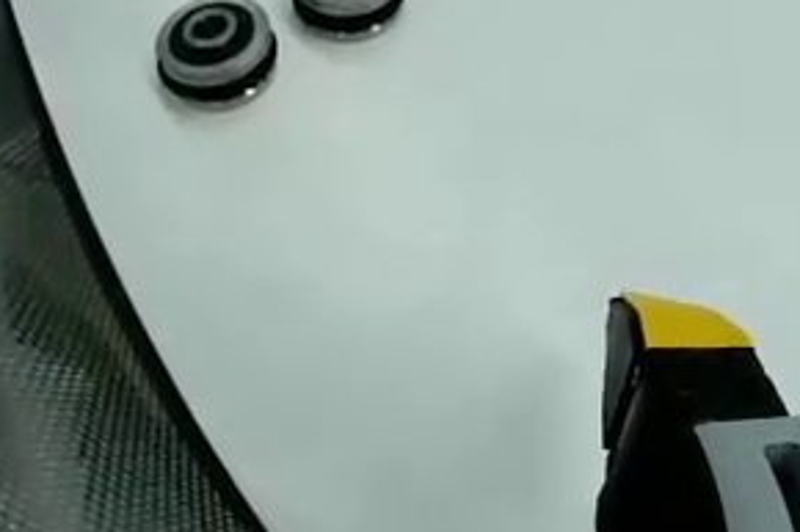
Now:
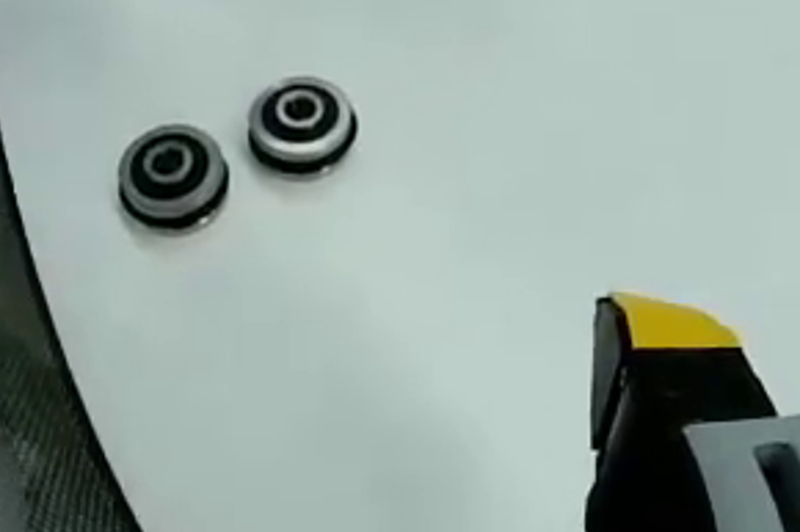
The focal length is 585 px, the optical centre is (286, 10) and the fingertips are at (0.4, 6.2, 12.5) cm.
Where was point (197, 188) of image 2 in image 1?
[241, 53]
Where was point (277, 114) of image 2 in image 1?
out of view
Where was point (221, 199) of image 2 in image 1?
[268, 68]
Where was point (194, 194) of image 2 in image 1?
[238, 59]
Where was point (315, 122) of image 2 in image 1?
out of view
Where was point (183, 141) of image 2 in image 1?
[224, 8]
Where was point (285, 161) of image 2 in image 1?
[333, 17]
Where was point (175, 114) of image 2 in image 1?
out of view
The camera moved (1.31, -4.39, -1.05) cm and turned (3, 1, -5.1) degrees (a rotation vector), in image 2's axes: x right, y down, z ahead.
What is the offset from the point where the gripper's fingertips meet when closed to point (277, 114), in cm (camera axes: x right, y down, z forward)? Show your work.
Same point in image 1: out of view, so can't triangulate
Estimated depth ~ 23.3 cm
Right of the camera = (x - centre x) * depth / focal length = (277 - 286) * 23.3 / 585 = -0.4 cm
Down from the camera = (y - centre y) * depth / focal length = (114 - 10) * 23.3 / 585 = 4.1 cm
From the fingertips = (right, down, depth) - fingertips = (-0.4, 4.1, 23.3) - (0.4, 6.2, 12.5) = (-0.8, -2.1, 10.8) cm
Is that point where the fingertips would close? no
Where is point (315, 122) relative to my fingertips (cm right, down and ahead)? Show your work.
Same point in image 1: out of view, so can't triangulate
Estimated depth ~ 22.7 cm
Right of the camera = (x - centre x) * depth / focal length = (315 - 286) * 22.7 / 585 = 1.1 cm
Down from the camera = (y - centre y) * depth / focal length = (122 - 10) * 22.7 / 585 = 4.3 cm
From the fingertips = (right, down, depth) - fingertips = (1.1, 4.3, 22.7) - (0.4, 6.2, 12.5) = (0.7, -1.9, 10.2) cm
Is that point where the fingertips would close? no
